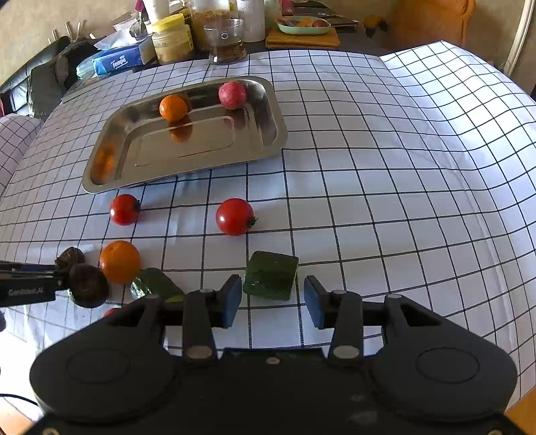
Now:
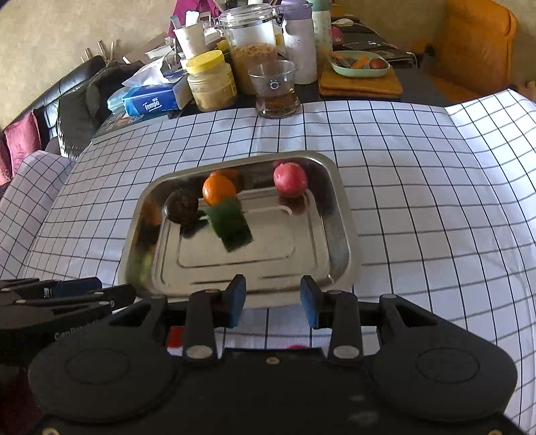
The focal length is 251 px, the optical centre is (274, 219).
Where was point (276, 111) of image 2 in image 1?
[226, 59]
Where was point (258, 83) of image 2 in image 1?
[211, 36]
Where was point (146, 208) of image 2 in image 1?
[111, 128]
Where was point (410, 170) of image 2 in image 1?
[339, 92]
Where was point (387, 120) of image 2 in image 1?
[322, 63]
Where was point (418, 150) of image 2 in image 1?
[349, 81]
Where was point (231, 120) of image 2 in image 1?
[188, 68]
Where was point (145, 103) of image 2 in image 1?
[113, 61]
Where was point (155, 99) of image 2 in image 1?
[122, 57]
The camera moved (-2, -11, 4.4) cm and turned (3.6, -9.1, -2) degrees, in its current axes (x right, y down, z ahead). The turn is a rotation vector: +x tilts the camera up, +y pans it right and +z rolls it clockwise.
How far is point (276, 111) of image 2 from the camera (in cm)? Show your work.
Match in image 1: (226, 59)
Lens distortion: too large to triangulate
Depth ~ 40.4 cm
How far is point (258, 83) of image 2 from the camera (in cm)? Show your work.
Match in image 1: (211, 36)
Lens distortion: too large to triangulate
Depth ~ 36.6 cm
